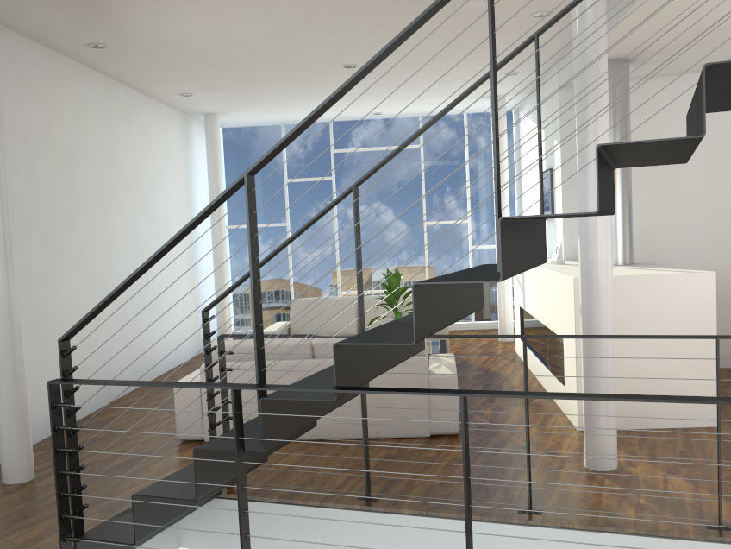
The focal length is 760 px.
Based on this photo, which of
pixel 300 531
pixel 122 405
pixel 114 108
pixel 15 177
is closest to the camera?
pixel 300 531

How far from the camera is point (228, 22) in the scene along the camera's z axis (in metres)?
4.49

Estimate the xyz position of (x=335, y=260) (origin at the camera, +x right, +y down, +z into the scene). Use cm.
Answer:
(-34, -16, 872)

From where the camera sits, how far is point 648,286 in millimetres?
4124

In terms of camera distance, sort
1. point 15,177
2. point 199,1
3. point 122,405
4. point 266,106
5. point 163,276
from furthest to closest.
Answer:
point 266,106
point 163,276
point 122,405
point 15,177
point 199,1

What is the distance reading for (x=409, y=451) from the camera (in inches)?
155

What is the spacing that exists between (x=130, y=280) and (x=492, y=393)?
3.93 feet

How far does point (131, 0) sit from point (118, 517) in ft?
8.70

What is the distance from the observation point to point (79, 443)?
4.43 m

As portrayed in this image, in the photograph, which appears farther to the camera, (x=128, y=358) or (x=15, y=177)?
(x=128, y=358)

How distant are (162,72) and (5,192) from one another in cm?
233

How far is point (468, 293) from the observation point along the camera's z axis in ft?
8.89

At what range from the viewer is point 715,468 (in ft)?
11.3

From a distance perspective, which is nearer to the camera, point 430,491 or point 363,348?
point 363,348

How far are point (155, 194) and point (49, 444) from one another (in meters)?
2.82

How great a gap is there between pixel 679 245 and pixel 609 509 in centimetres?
332

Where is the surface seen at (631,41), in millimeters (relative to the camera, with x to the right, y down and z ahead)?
(1587, -1386, 4590)

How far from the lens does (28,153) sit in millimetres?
4562

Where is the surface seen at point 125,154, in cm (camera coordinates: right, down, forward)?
(-189, -95, 605)

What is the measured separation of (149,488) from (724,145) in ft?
16.0

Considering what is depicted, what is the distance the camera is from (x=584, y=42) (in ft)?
11.1

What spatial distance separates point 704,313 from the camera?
4108mm

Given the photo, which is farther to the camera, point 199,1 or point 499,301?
point 499,301
